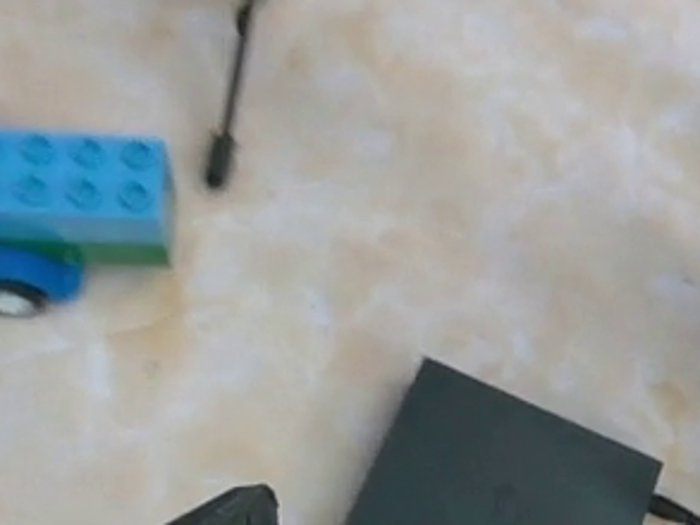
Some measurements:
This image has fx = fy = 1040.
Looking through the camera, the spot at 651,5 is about 50.1 centimetres away.
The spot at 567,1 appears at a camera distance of 50.0 centimetres.
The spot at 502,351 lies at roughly 41.5 centimetres from the camera.
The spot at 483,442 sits 37.2 centimetres from the camera.
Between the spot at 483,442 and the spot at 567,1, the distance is 23.6 centimetres.
